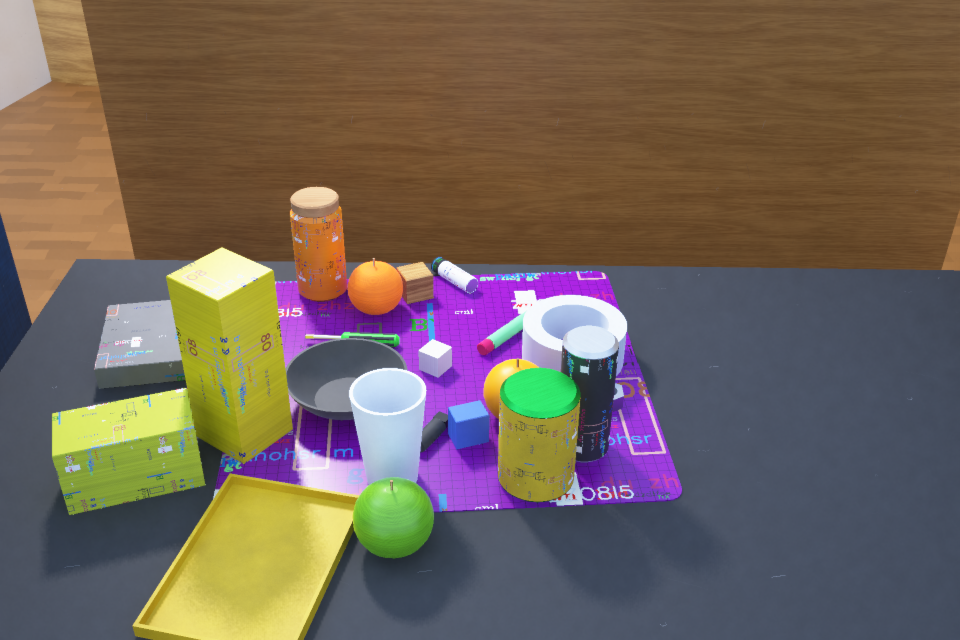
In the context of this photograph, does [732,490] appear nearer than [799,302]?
Yes

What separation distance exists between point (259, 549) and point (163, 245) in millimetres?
801

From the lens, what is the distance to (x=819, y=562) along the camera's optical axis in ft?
2.969

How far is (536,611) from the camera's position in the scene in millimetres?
857

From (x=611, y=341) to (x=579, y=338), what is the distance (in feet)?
0.098

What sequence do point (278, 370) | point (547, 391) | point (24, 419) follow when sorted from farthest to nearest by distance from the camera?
point (24, 419), point (278, 370), point (547, 391)

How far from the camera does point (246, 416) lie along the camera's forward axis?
0.982 meters

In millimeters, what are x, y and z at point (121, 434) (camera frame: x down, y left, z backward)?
(105, 329, -931)

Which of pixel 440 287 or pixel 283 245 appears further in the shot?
pixel 283 245

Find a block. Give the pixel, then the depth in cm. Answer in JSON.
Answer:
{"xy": [435, 358], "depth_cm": 111.3}

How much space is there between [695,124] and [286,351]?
68.4 cm

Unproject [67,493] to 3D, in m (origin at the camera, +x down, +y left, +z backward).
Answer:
(0.159, 0.378, -0.932)

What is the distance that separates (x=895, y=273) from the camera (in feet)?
4.341

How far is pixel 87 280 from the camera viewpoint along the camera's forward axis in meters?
1.293

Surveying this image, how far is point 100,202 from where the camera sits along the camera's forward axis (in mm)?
3341

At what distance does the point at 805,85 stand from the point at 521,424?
30.89 inches

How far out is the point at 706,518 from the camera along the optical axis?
94.9 cm

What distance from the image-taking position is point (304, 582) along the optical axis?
0.875m

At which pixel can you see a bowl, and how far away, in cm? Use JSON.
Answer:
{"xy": [335, 373], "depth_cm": 111.7}
